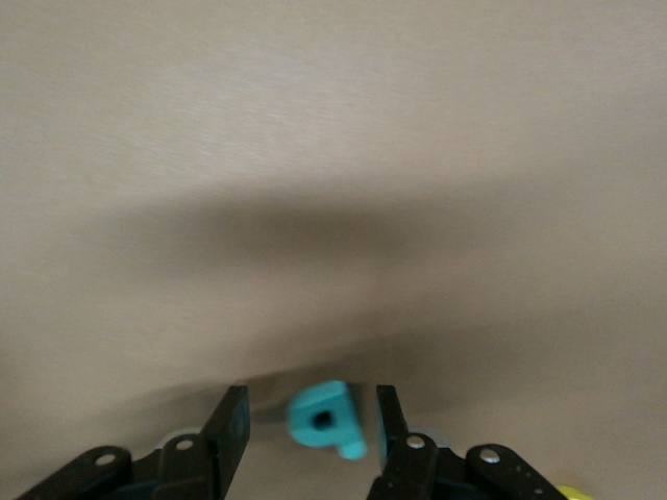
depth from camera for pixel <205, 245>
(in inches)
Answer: 5.7 inches
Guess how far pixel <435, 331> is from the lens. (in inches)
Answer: 6.3 inches
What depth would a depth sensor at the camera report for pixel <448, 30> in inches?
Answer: 5.5 inches
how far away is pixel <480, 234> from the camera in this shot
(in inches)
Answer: 6.1 inches
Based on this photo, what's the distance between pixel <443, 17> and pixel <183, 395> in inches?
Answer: 6.6 inches
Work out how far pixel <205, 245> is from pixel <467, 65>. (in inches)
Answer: 4.5 inches
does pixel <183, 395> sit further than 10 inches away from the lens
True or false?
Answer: false
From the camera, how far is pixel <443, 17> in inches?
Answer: 5.5 inches
